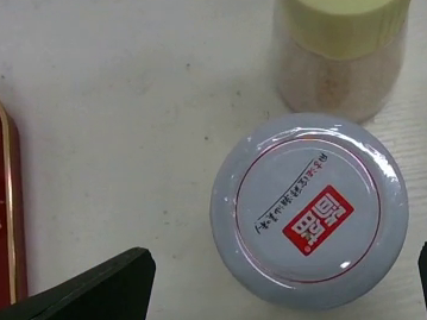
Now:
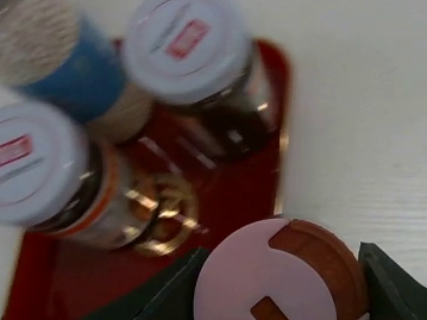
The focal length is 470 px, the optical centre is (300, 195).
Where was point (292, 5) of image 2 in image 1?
[9, 20]
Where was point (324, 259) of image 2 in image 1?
moved
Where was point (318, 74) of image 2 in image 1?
[56, 110]
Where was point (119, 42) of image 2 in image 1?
out of view
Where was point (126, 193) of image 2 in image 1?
out of view
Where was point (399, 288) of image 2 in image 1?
on the gripper
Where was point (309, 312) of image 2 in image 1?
moved
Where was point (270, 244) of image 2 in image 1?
moved
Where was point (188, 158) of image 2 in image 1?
out of view
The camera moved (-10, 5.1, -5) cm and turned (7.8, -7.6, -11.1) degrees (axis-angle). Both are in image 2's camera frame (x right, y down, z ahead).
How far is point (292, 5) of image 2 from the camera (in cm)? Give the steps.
Same point in image 1: (9, 20)
Lens distortion: too large to triangulate
Depth by eye ≈ 33.5 cm
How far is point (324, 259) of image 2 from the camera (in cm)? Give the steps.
Same point in image 1: it moved, so can't triangulate
Depth by eye ≈ 11.8 cm
